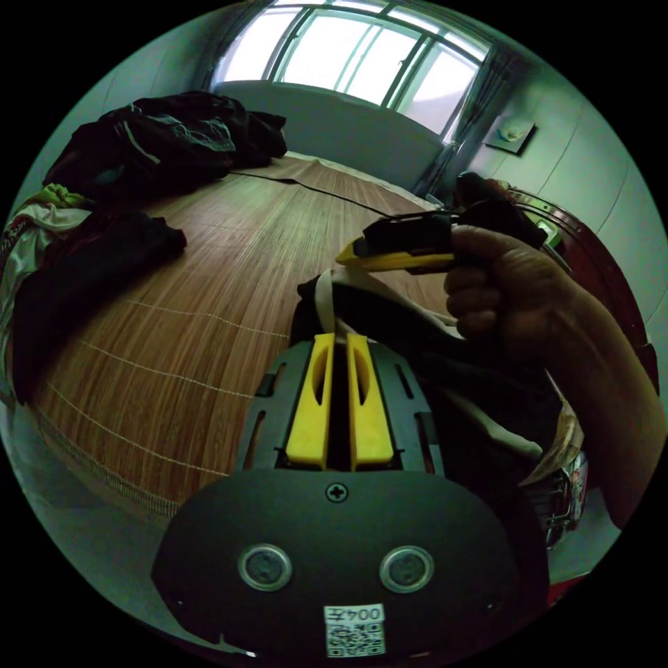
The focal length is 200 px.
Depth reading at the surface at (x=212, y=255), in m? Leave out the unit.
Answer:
0.290
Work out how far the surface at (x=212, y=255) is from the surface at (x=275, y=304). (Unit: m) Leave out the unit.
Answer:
0.162
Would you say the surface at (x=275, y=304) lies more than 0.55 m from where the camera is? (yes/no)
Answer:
No.
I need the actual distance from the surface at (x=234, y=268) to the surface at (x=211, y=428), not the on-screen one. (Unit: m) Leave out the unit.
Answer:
0.245
